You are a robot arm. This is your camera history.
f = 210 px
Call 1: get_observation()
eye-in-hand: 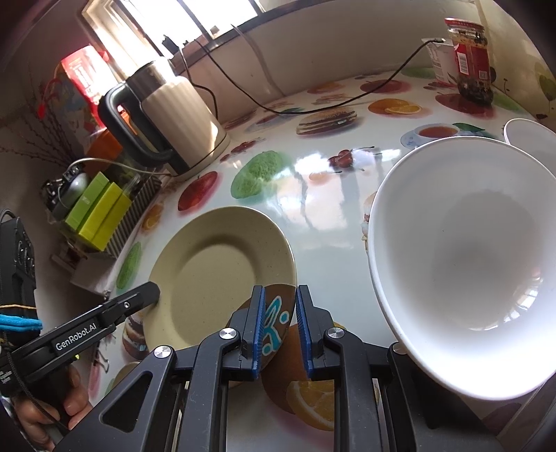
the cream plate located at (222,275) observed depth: 15.8 centimeters
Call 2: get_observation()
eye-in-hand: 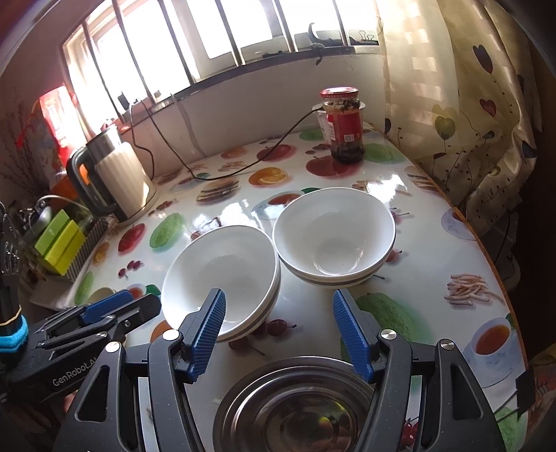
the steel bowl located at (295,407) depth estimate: 12.9 centimeters
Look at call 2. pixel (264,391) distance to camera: 12.9 centimeters
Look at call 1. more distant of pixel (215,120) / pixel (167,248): Pixel (215,120)
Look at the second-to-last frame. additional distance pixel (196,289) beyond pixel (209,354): 10.0 centimeters
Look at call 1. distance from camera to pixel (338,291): 13.3 centimeters
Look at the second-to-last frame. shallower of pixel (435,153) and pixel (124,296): Pixel (435,153)
